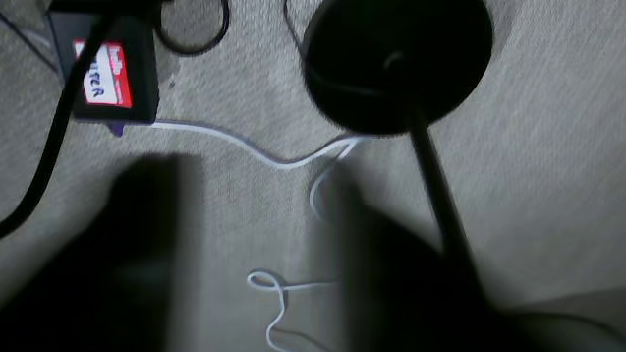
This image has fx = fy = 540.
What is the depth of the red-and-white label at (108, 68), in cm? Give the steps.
Actual size ≈ 6.6 cm
Edges: (108, 42), (108, 104)
Size in pixels = 104 − 42 = 62 px
Distance = focal length × actual size / size in pixels = 540 × 6.6 / 62 = 57.5 cm
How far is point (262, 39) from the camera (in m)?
0.63
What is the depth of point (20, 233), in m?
0.90
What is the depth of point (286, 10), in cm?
60.1
